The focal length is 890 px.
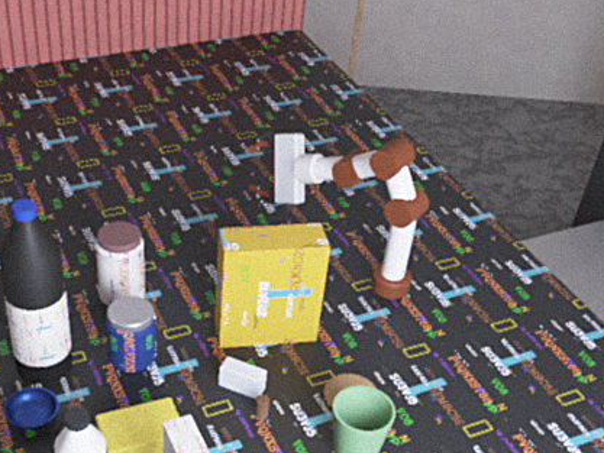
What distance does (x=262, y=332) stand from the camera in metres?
1.460

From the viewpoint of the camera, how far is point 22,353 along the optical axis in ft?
4.347

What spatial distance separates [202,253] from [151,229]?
12.1 cm

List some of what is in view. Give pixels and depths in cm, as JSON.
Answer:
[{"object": "block", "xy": [242, 378], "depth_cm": 136.4}, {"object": "cup", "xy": [362, 416], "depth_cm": 131.0}, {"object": "jar", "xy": [131, 333], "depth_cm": 134.5}]

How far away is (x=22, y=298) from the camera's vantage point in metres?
1.253

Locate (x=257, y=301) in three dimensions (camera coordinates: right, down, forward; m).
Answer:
(-0.072, 0.120, 1.416)

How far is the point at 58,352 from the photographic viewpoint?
1338 millimetres

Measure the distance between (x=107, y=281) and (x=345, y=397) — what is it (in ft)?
1.508

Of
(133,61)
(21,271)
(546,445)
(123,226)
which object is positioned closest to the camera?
(21,271)

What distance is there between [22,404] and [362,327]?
57.9 centimetres

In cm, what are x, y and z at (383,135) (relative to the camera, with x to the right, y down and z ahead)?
(18.3, -20.6, 205.7)

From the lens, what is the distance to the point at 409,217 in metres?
1.490

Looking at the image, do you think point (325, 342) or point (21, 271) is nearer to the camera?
point (21, 271)

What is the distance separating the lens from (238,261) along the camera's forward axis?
4.452 feet

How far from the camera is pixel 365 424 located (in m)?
1.316

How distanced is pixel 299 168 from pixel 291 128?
45.0 centimetres

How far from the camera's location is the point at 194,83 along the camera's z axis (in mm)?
2173
